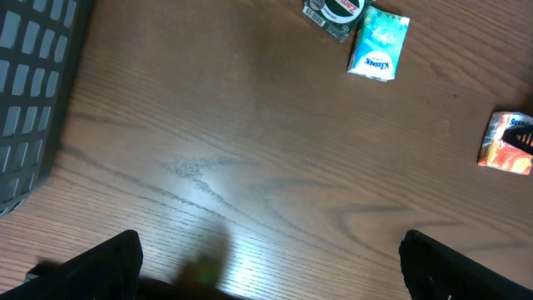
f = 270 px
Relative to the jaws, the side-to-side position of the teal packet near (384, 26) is 0.136 metres to the right.
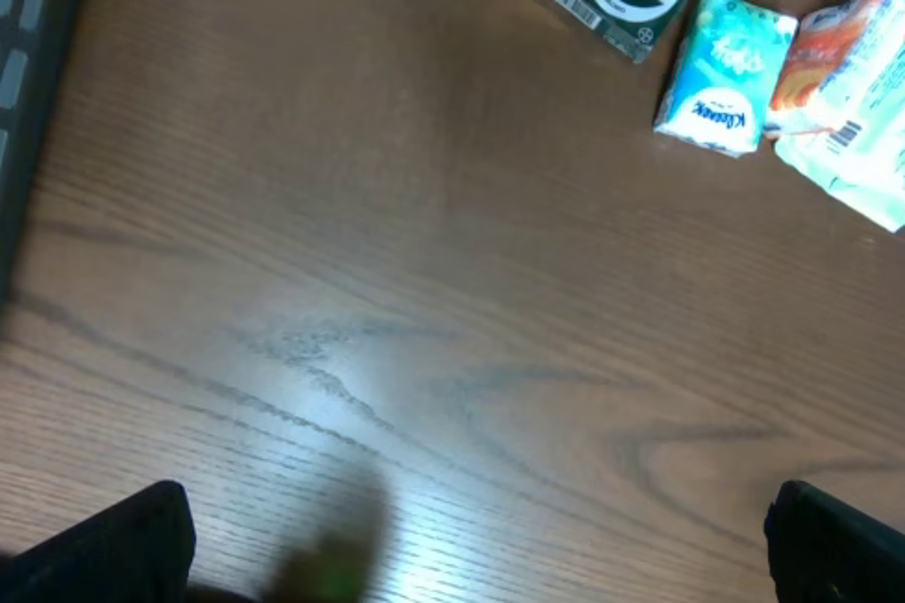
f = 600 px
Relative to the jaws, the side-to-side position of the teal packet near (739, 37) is 0.140 metres to the right.
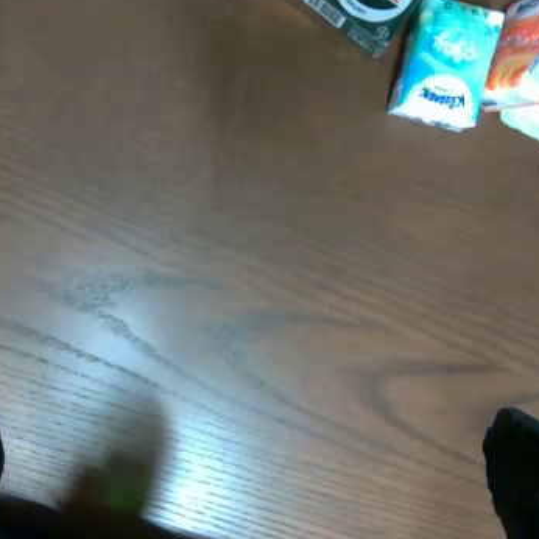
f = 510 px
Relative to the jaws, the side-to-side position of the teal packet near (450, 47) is 0.133 metres to the right.
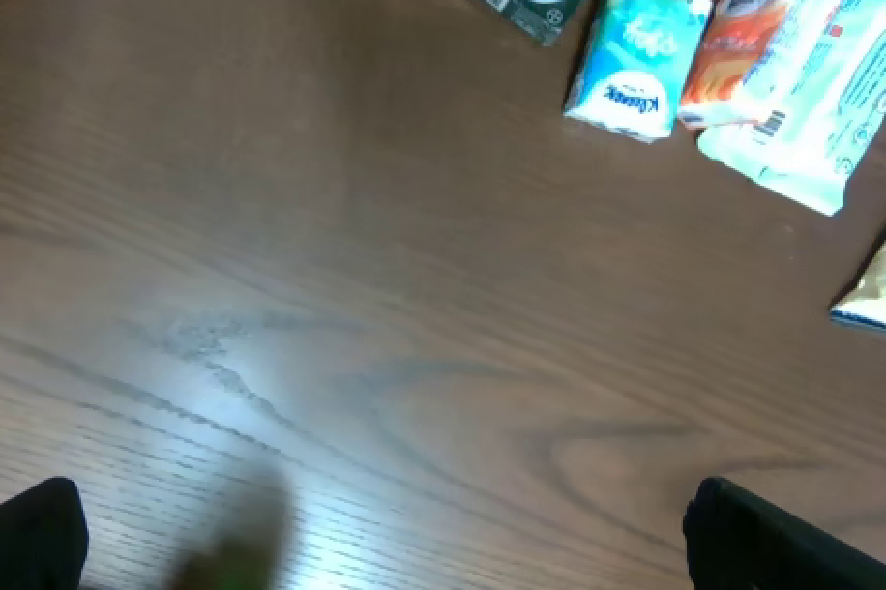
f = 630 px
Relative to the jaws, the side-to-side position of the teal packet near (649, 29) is 0.137 metres to the right.
